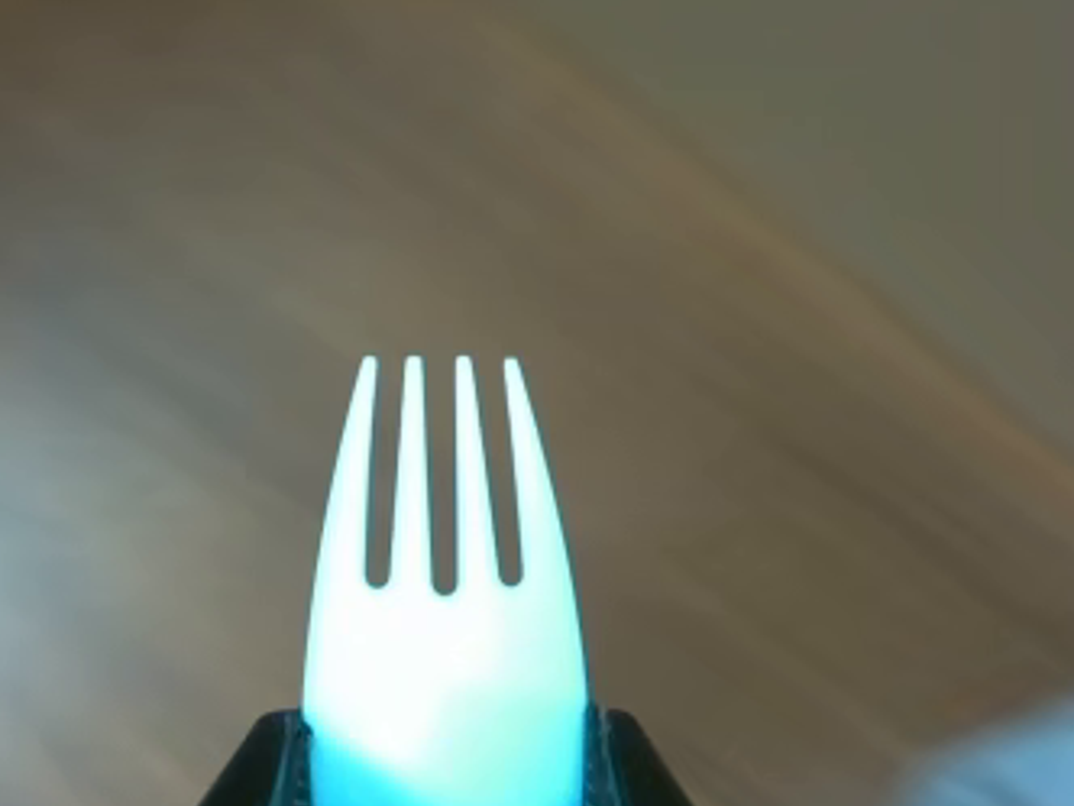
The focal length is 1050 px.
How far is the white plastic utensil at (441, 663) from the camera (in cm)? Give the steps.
Real size: about 2.5 cm
Edge pixels: (308, 663), (580, 663)
Size in pixels = 580 - 308 = 272 px
Depth = focal length * real size / size in pixels = 1050 * 2.5 / 272 = 9.7 cm
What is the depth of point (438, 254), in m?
0.422
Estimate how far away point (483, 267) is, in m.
0.426
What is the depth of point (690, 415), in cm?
42.0
